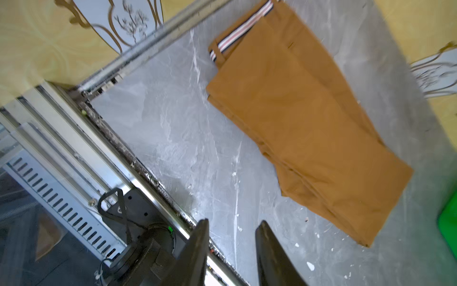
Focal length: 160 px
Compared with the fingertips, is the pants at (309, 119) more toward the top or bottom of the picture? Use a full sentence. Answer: The pants at (309, 119) is nearer the top of the picture than the fingertips.
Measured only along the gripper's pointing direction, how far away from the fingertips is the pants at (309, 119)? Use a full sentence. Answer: The approach-axis offset between the TCP and the pants is 28.3 cm.
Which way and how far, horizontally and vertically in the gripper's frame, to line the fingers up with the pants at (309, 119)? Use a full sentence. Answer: To line the gripper up with the pants at (309, 119) in its own frame, it should move 18.3 cm to the right and 3.9 cm down.
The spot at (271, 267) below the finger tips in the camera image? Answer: Yes.
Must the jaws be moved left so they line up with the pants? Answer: No.
